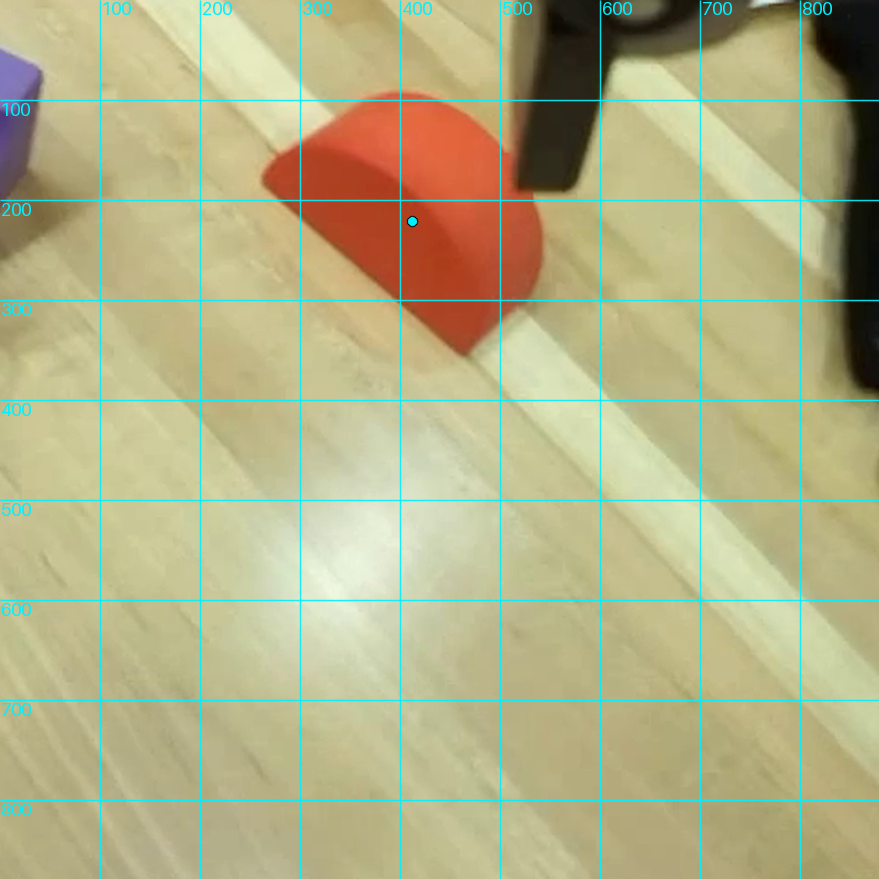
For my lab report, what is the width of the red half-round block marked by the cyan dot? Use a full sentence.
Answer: The physical width of the red half-round block marked by the cyan dot comes out to 5.2 centimetres.
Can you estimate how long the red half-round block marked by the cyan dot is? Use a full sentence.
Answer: Measured along its longest side, the red half-round block marked by the cyan dot is about 7.5 centimetres.
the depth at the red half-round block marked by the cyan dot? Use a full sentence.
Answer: From the viewpoint of this photo, the red half-round block marked by the cyan dot is 36.1 centimetres away.
